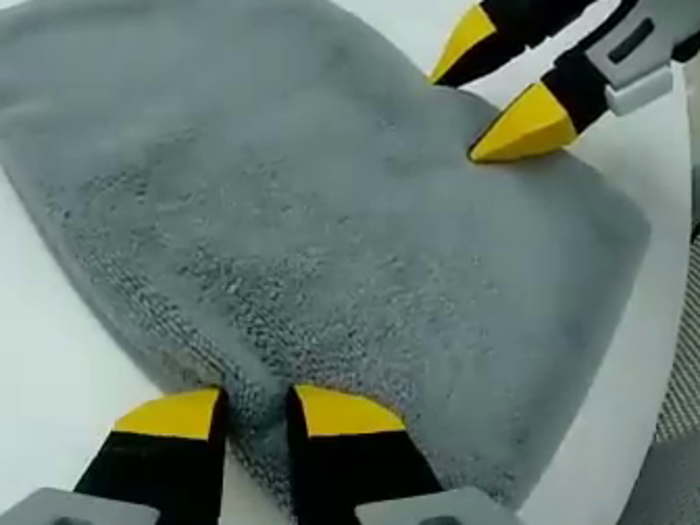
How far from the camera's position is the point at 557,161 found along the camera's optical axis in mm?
196

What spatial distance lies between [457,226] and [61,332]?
0.486 feet

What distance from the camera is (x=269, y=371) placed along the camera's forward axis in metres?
0.123

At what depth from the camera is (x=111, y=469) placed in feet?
0.226

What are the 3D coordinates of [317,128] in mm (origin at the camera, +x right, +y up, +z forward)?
(-13, 55, 176)

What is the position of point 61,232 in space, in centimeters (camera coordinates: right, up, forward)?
(-10.3, 0.8, 13.5)

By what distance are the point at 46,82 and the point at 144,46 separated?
5.3 cm

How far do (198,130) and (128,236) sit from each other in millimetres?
55

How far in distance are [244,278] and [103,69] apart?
131mm

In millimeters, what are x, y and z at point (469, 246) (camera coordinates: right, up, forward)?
(45, 5, 161)

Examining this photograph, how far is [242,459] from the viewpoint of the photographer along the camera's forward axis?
0.118 m

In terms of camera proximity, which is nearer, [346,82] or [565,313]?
[565,313]

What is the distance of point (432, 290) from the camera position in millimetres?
148

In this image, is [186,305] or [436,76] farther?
[436,76]

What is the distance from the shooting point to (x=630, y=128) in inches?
10.03

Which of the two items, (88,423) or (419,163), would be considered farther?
(419,163)

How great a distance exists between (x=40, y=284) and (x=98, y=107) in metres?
0.082

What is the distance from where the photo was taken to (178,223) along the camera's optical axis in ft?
0.458

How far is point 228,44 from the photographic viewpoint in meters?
0.192

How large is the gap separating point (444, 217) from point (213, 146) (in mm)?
93

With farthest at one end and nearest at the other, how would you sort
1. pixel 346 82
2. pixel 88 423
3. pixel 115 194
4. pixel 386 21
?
pixel 386 21 → pixel 346 82 → pixel 115 194 → pixel 88 423

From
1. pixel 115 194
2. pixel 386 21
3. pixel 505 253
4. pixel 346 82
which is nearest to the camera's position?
pixel 115 194

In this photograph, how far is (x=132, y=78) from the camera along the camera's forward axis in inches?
6.77
